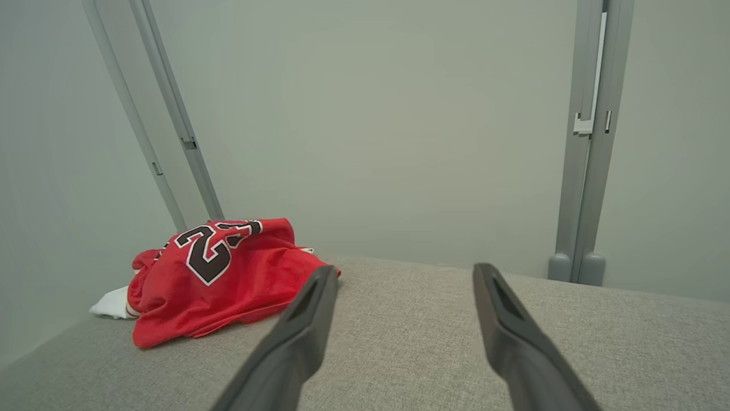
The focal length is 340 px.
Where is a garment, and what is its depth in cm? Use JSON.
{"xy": [219, 279], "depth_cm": 33.7}
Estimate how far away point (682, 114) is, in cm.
45.3
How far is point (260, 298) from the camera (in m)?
0.348
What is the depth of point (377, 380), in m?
0.259
